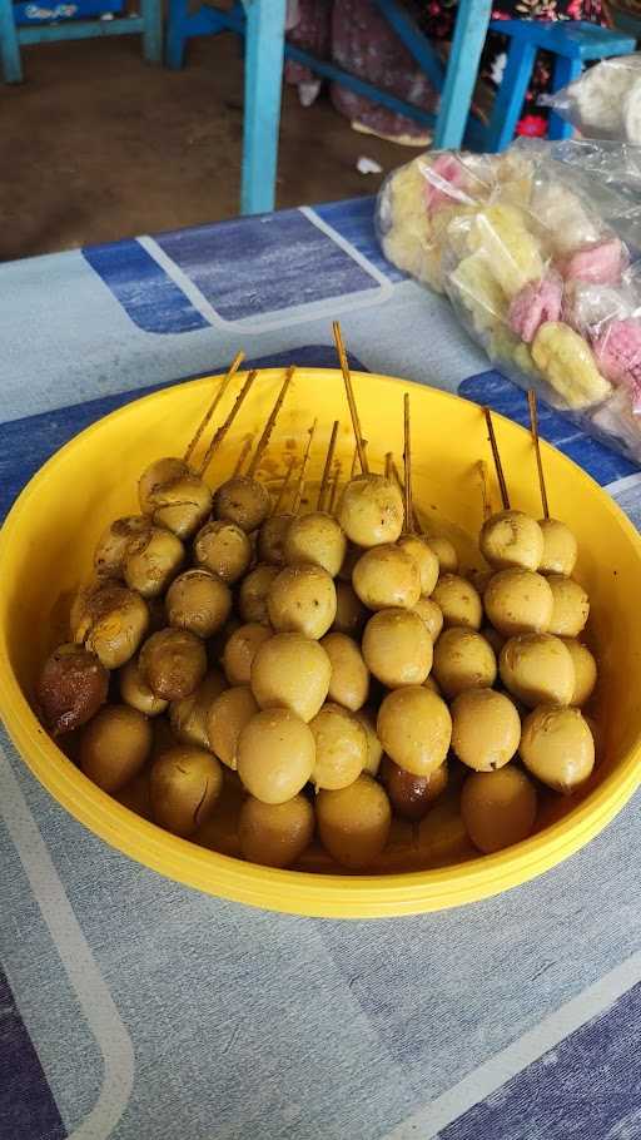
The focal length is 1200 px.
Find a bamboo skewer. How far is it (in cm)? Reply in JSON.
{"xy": [351, 397], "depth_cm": 49.9}
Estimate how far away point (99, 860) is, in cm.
43.1
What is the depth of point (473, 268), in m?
0.618
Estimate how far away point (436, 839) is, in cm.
43.9
